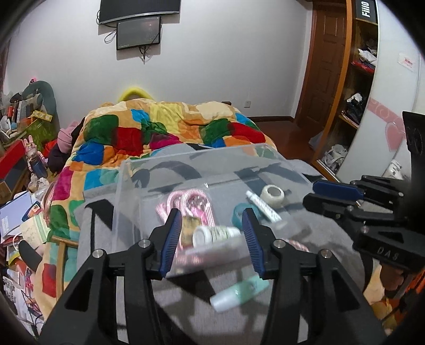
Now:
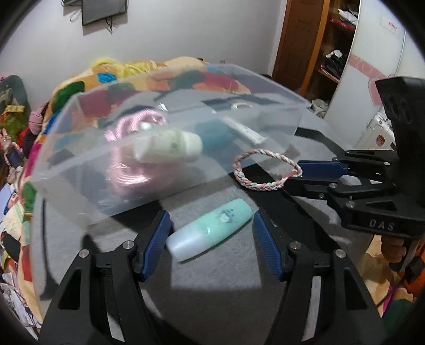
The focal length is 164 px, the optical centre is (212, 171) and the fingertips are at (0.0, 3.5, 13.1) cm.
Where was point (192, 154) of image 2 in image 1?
[235, 248]
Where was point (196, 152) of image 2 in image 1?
[237, 245]
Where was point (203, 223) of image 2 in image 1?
[235, 289]
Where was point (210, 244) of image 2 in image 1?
[239, 302]
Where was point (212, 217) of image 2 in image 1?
[242, 285]
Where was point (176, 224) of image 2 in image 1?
[216, 288]
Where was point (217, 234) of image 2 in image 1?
[244, 297]
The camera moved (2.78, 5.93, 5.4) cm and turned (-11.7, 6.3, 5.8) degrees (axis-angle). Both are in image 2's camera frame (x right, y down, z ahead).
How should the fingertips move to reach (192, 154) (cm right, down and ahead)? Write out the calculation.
In image 1: (235, 248)
Lens distortion: too large to triangulate
Estimated depth ≈ 12.1 cm
Right of the camera = (x - centre x) × depth / focal length = (192 - 212) × 12.1 / 164 = -1.5 cm
Down from the camera = (y - centre y) × depth / focal length = (154 - 171) × 12.1 / 164 = -1.3 cm
From the fingertips = (right, down, depth) - fingertips = (-1.5, -1.3, 12.1) - (0.0, 3.5, 13.1) = (-1.5, -4.8, -1.0) cm
Would closing now pinch that exact spot? no
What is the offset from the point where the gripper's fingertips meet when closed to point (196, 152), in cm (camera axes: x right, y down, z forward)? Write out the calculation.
In image 1: (237, 245)
Lens distortion: too large to triangulate
Estimated depth ≈ 12.2 cm
Right of the camera = (x - centre x) × depth / focal length = (196 - 212) × 12.2 / 164 = -1.2 cm
Down from the camera = (y - centre y) × depth / focal length = (152 - 171) × 12.2 / 164 = -1.4 cm
From the fingertips = (right, down, depth) - fingertips = (-1.2, -1.4, 12.2) - (0.0, 3.5, 13.1) = (-1.2, -4.9, -0.9) cm
Would closing now pinch that exact spot? no
